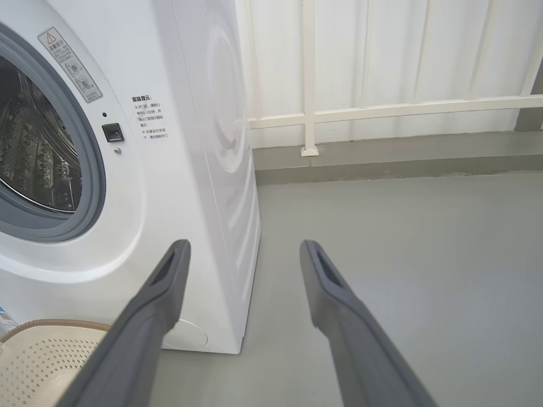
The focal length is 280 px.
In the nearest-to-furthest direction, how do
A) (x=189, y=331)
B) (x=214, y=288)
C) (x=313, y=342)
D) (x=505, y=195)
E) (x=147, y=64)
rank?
(x=147, y=64), (x=214, y=288), (x=189, y=331), (x=313, y=342), (x=505, y=195)

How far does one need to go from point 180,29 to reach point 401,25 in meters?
0.984

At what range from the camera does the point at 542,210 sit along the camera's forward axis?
0.882 m

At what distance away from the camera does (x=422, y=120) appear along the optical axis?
1.248 metres

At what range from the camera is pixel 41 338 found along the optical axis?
18.91 inches

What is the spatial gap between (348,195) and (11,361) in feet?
3.323

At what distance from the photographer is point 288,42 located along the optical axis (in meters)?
1.022

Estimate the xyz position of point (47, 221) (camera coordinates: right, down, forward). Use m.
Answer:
(-0.377, 0.031, 0.425)

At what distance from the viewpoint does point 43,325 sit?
469 mm

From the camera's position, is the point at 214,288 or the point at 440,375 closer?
the point at 214,288

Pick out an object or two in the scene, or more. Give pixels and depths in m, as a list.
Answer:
- white railing (383, 107): 1.092 m

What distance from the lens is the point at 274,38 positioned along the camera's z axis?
3.343 ft

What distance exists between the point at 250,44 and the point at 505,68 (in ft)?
2.952

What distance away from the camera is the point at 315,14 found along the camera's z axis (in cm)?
98.4

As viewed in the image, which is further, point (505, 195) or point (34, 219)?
point (505, 195)

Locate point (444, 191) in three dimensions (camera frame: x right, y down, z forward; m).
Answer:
(0.586, -0.041, 1.024)

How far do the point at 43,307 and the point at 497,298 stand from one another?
92.5cm

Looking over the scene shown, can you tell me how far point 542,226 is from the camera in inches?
32.23
